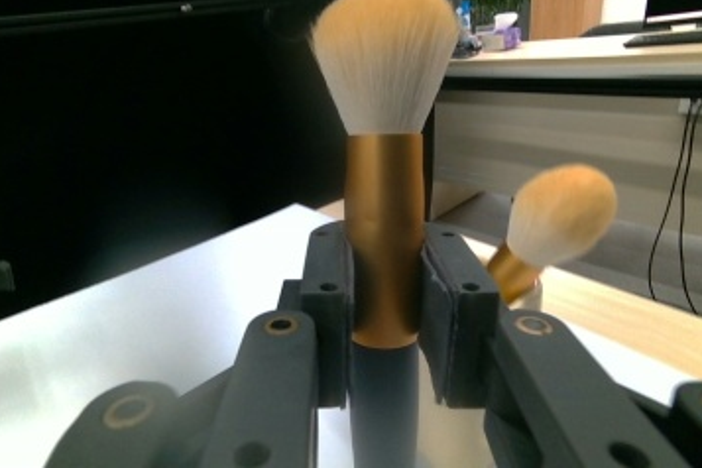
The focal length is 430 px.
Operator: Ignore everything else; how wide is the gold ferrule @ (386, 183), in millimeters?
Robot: 15 millimeters.
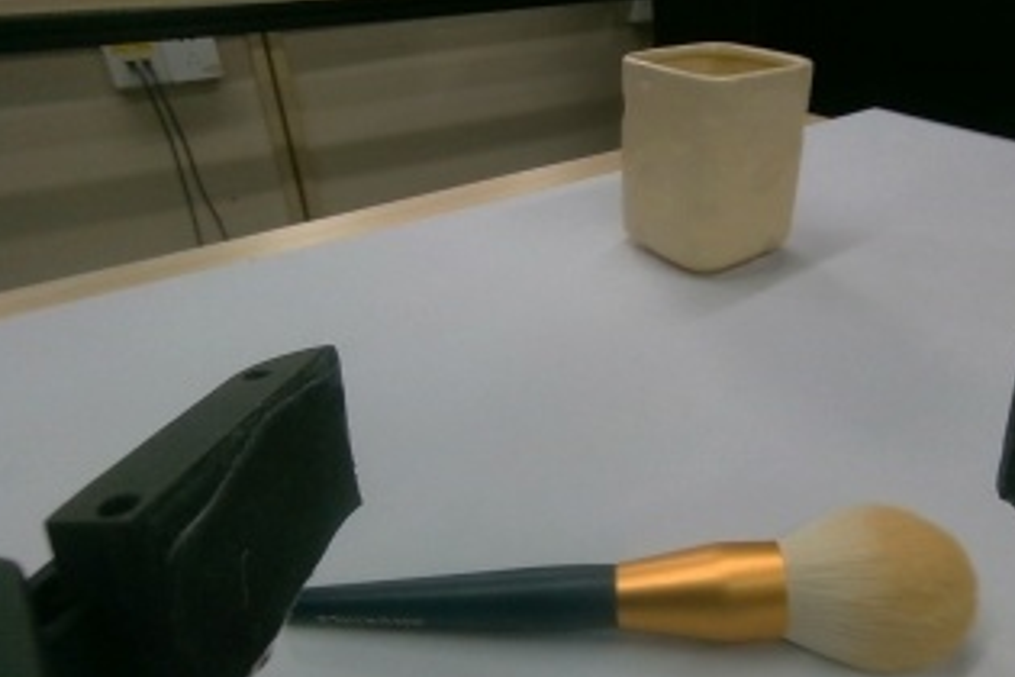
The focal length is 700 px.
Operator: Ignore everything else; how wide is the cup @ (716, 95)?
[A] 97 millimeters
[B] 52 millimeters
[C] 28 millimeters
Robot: A
